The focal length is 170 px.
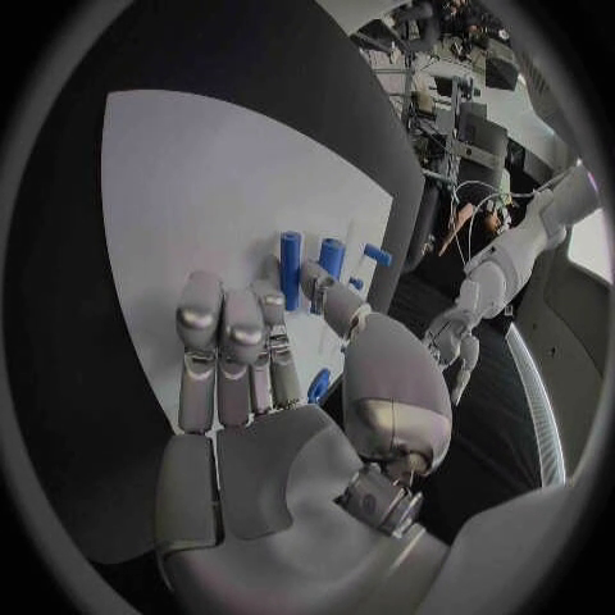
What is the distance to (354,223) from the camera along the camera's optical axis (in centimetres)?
20.4

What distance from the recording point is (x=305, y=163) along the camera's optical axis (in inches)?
4.69

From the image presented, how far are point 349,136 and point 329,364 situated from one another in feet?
1.058

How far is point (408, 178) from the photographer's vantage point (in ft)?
1.073

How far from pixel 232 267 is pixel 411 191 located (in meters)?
0.515

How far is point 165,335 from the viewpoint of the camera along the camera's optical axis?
9.0cm

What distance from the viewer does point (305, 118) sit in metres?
0.105

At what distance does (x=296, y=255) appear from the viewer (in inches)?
4.88

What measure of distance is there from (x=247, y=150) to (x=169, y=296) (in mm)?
85

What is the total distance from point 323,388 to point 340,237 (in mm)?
243

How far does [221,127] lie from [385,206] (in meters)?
0.285

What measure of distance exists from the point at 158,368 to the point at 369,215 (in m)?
0.282

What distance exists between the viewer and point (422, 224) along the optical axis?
1.178 meters

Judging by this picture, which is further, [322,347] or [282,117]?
[322,347]

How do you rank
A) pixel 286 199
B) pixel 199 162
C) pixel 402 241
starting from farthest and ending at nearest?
pixel 402 241, pixel 286 199, pixel 199 162

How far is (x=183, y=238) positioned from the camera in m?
0.080

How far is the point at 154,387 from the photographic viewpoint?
0.299 ft

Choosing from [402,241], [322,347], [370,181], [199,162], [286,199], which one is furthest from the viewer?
[402,241]

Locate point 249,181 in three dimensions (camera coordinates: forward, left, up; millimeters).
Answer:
(95, 34, 64)

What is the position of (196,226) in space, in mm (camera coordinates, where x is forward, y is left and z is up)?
(83, 61, 37)

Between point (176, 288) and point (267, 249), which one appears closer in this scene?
point (176, 288)

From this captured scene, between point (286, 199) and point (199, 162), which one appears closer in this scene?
point (199, 162)

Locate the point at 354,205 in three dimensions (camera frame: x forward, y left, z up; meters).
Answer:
(0.190, -0.062, 0.098)
